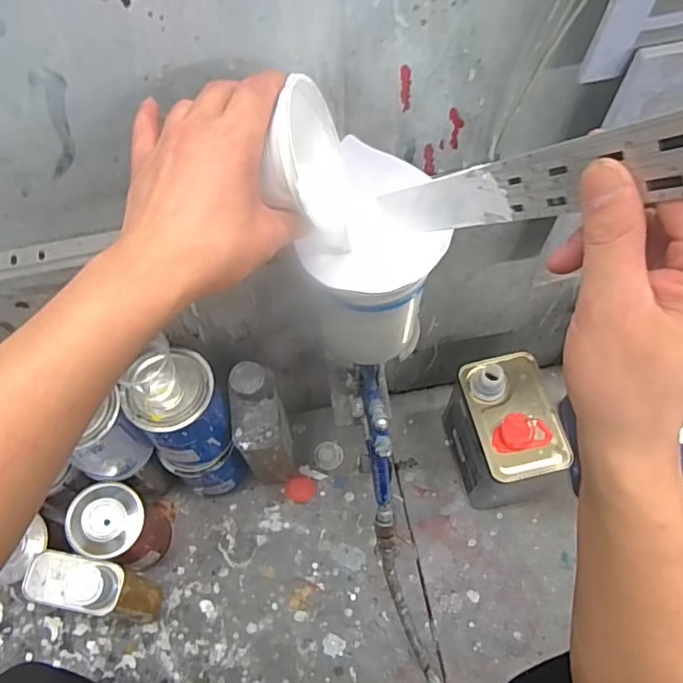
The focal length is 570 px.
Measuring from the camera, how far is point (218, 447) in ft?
2.379

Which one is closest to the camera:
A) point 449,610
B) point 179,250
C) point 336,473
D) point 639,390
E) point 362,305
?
point 639,390

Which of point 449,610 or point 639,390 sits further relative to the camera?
point 449,610

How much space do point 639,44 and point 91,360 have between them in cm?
40.1

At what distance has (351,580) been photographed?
799 mm

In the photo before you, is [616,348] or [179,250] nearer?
[616,348]

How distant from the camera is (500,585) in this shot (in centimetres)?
79.6

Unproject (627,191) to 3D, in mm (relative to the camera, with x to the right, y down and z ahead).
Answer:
(115, -57, 248)

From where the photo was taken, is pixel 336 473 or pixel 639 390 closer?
pixel 639 390

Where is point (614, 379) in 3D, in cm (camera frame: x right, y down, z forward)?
(11.6, 1.9, 25.0)

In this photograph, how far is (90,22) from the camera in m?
0.386

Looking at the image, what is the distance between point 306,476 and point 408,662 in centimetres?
30.6

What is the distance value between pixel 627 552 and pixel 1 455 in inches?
11.77

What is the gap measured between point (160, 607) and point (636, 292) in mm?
787

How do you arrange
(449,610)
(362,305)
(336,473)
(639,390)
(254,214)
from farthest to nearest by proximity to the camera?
(336,473)
(449,610)
(362,305)
(254,214)
(639,390)

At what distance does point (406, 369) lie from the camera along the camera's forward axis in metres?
0.903

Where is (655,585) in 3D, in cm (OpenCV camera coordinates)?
(15.4, 12.2, 27.1)

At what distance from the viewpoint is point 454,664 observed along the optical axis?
0.745 metres

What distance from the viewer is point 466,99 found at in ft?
1.647

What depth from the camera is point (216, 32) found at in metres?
0.410

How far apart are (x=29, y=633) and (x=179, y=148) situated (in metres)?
0.794

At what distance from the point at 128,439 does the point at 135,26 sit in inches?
17.94

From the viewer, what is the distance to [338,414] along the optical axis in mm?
712
